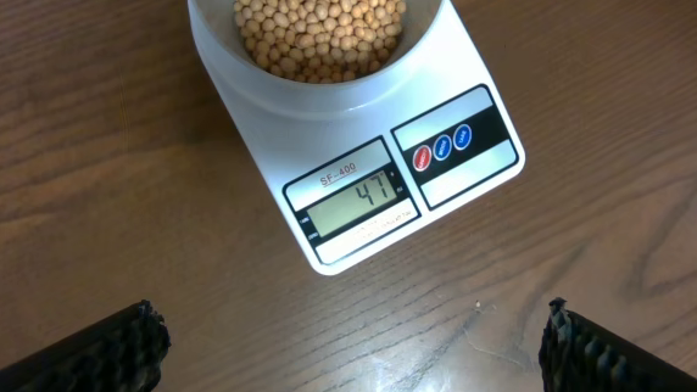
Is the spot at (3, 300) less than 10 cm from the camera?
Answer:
no
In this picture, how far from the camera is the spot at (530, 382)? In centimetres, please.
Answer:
Roughly 25.8 cm from the viewpoint.
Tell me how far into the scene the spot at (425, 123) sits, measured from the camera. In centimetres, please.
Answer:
Estimated at 23.9 cm.
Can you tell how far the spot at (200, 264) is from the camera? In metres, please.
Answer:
0.247 m.
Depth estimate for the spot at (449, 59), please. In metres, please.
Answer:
Its depth is about 0.240 m.
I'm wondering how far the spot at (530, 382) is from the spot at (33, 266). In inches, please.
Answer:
roughly 12.6 in
